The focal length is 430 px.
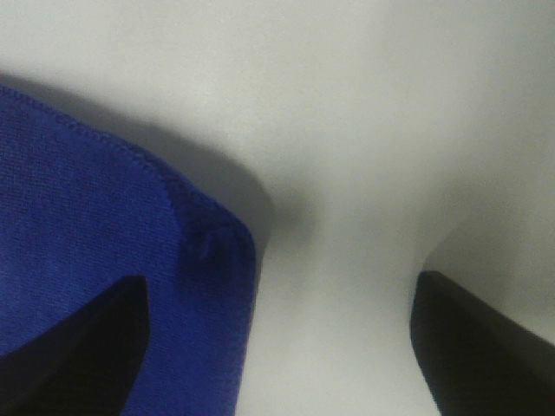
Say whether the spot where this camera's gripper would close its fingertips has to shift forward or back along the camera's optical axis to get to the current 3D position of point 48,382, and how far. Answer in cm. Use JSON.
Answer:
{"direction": "back", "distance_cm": 4.9}

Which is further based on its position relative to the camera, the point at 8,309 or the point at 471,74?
the point at 8,309

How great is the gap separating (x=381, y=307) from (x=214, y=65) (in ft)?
0.300

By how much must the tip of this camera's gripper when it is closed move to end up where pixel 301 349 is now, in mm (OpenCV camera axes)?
(8, 22, 28)

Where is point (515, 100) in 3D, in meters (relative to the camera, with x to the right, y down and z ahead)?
(0.064, -0.025, 0.118)

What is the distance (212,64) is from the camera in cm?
13.0

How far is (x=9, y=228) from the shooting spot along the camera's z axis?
5.90 inches

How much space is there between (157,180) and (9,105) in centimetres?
5.4

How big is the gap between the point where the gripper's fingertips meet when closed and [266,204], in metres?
0.033

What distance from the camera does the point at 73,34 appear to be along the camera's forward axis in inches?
5.40

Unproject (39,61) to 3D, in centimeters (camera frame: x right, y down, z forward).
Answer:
(-7.7, -4.3, 14.2)

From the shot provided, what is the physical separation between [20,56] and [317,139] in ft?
0.333

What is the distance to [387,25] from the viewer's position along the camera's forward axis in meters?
0.118

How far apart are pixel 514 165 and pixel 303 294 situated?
7.4cm

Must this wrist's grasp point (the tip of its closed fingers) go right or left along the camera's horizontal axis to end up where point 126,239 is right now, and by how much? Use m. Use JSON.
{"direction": "left", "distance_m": 0.049}

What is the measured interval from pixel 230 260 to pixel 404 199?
0.183 feet

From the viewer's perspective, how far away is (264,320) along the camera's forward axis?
0.148 metres

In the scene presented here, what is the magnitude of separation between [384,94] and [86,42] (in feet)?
0.305

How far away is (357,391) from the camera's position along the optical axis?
14.7 centimetres

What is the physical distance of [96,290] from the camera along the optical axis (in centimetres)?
14.8

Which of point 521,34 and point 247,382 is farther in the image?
point 247,382

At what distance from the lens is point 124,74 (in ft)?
0.449

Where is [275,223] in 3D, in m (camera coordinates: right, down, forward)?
(-0.001, 0.010, 0.139)

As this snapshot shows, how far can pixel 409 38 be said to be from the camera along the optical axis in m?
0.118
